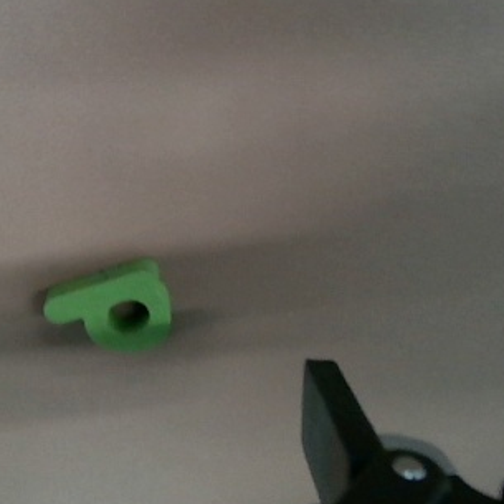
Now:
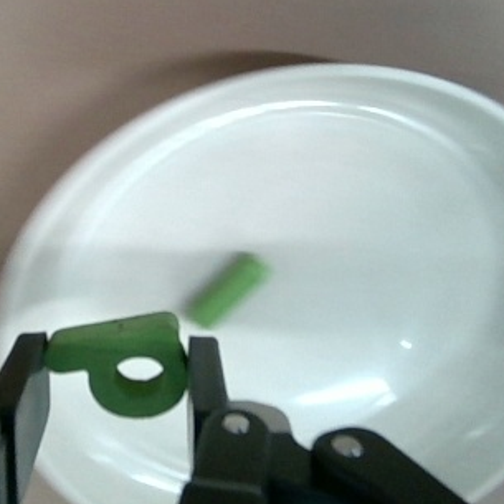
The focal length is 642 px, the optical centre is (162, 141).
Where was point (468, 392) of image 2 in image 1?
out of view
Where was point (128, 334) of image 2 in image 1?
moved
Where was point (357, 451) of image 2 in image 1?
on the gripper
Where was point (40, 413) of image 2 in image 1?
on the gripper
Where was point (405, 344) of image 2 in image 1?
out of view
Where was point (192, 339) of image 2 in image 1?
on the gripper
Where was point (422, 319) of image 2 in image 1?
out of view
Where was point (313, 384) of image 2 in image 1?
out of view
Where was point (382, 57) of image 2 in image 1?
out of view
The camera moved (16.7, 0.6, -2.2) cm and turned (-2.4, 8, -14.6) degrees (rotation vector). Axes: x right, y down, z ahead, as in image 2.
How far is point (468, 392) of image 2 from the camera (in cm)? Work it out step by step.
Same point in image 1: out of view, so can't triangulate
Estimated depth ≈ 24.0 cm
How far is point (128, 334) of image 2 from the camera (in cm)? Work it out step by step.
Same point in image 1: it moved, so can't triangulate
Estimated depth ≈ 14.4 cm
